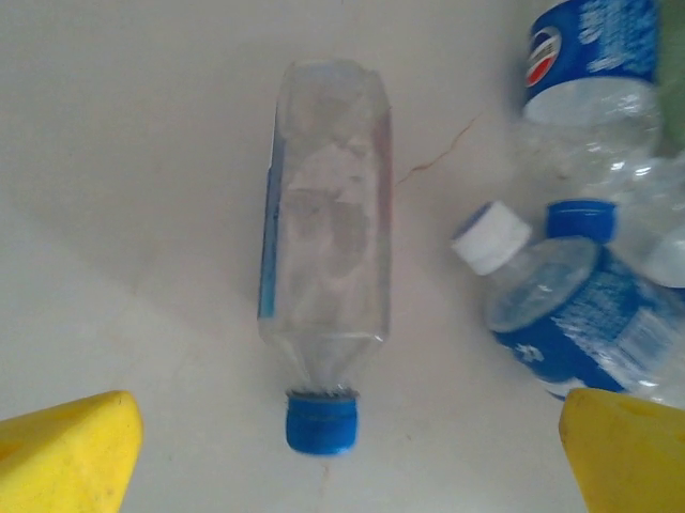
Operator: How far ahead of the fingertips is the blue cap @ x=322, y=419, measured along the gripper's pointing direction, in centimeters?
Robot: About 5.3 centimeters.
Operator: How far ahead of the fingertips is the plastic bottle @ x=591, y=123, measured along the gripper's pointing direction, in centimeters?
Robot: About 14.0 centimeters.
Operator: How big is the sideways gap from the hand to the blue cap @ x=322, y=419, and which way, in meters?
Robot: About 0.010 meters to the left.
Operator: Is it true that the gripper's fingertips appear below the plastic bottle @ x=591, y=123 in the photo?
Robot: Yes.
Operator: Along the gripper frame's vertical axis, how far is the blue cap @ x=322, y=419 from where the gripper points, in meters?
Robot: The up/down offset of the blue cap @ x=322, y=419 from the tool axis, in the tool frame, is 0.059 meters down.
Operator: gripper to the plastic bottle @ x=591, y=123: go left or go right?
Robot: Right.
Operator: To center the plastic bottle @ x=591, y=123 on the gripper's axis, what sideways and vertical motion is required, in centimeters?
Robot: You'd move 11.7 centimeters to the right and 4.3 centimeters up.
